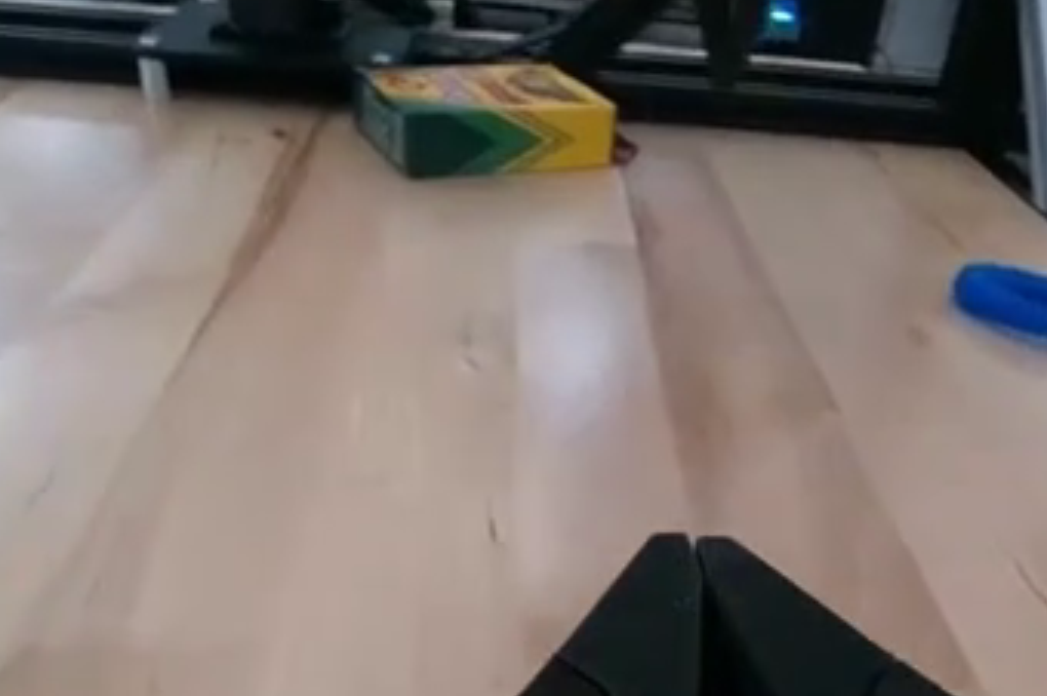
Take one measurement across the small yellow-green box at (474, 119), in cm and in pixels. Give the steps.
Actual size ≈ 11.0 cm
Opposite edges: (362, 125), (614, 113)
Size in the image = √((614 - 362)² + (125 - 113)²) = 252 px
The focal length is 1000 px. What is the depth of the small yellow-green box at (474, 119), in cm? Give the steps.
Distance = focal length · actual size / size in the image = 1000 · 11.0 / 252 = 43.7 cm
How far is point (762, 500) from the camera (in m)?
0.25
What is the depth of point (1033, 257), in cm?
40.9
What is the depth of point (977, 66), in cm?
51.5
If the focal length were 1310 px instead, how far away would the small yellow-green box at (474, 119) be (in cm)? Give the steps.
Distance = focal length · actual size / size in the image = 1310 · 11.0 / 252 = 57.2 cm
